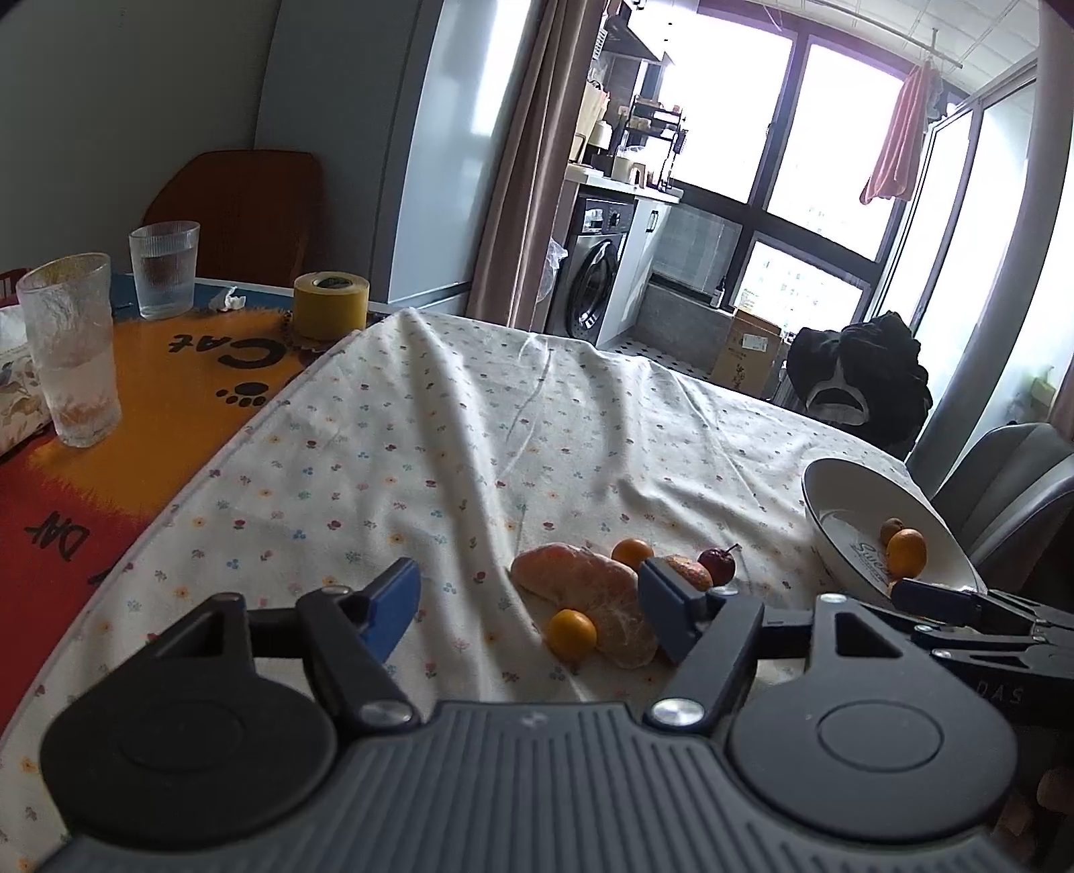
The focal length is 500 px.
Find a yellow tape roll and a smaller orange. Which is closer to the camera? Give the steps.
Yellow tape roll: pixel (329, 307), depth ≈ 43.9 cm
Smaller orange: pixel (572, 634), depth ≈ 22.3 cm
Comparison: 22.3 < 43.9
Closer to the camera: smaller orange
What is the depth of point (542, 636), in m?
0.233
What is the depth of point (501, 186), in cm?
109.4
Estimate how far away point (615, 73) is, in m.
2.231
